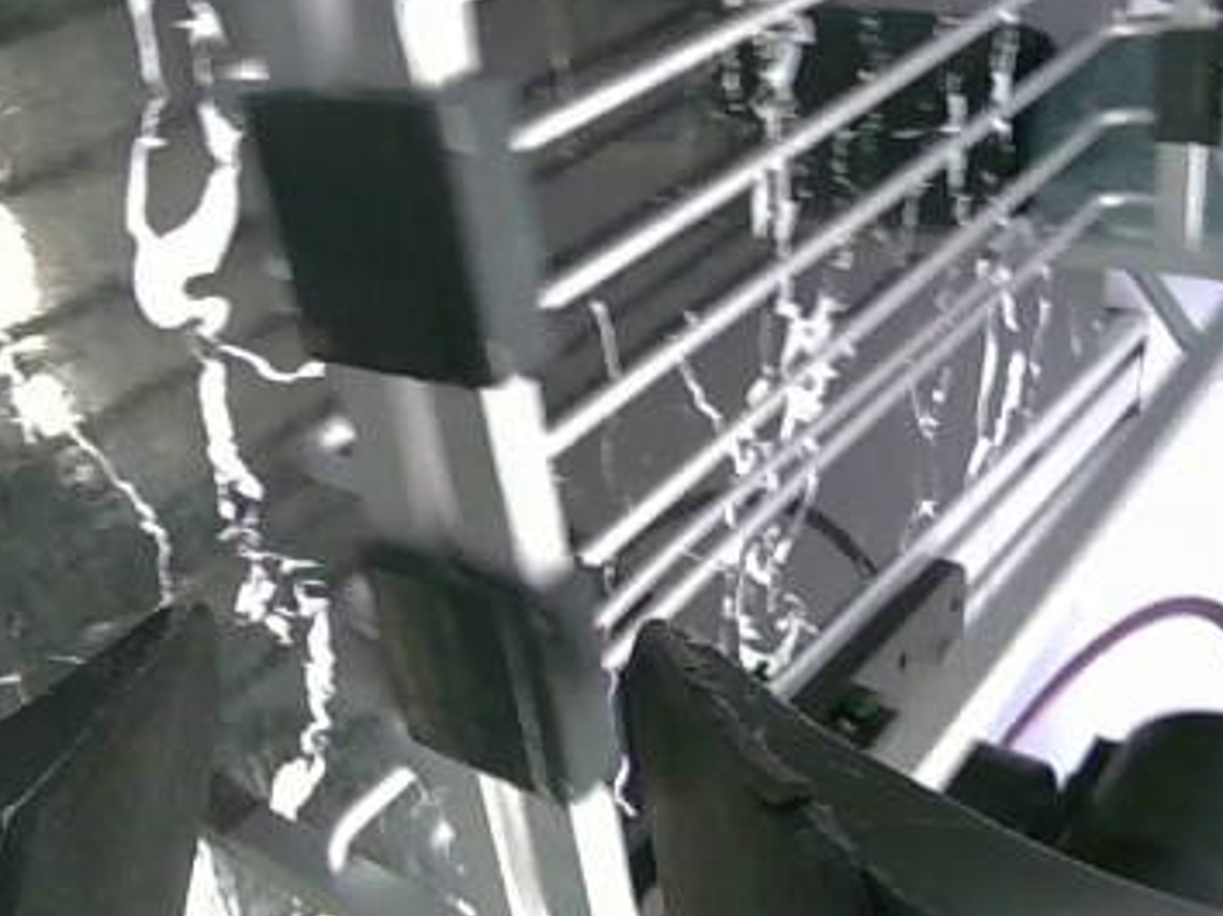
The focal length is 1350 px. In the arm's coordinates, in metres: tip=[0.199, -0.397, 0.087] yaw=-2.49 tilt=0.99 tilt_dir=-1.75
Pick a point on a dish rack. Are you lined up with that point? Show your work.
Dish rack: pixel (1183, 146)
Where the gripper would land if lowered vertically: (39, 524)
Error right in the image ≈ 0.262 m
Error up in the image ≈ 0.055 m
Image right, in the arm's axes = (cos(yaw), sin(yaw)) = (cos(-2.49), sin(-2.49)) = (-0.795, -0.606)
Image up, in the arm's axes = (-sin(yaw), cos(yaw)) = (0.606, -0.795)
Move = error right × image right + error up × image up = 0.262 × (-0.795, -0.606) + 0.055 × (0.606, -0.795) = (-0.175, -0.202) m
Target = tip + move = (0.199, -0.397) + (-0.175, -0.202) = (0.024, -0.599) m
Length of the move = √((-0.175)² + (-0.202)²) = 0.267 m
Lined up (within 0.02 m)? 0.267 ≥ 0.02, so no
